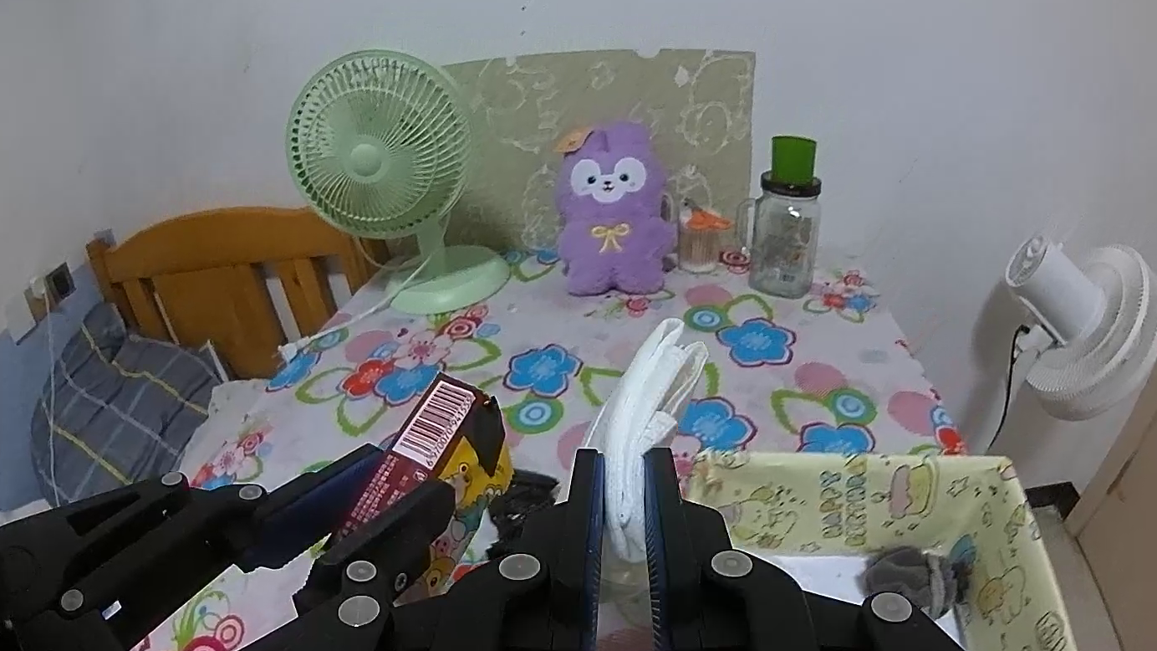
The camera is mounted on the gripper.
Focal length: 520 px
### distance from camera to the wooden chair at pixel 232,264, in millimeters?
Depth: 758 mm.

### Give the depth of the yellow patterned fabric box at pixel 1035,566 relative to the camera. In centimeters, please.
About 17.8 cm from the camera.

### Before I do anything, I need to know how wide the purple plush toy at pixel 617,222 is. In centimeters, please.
Somewhere near 12.3 cm.

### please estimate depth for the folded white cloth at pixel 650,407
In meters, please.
I'd say 0.127 m.

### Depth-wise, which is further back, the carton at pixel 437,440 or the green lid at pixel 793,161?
That's the green lid.

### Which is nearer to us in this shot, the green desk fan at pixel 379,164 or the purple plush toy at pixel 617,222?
The green desk fan.

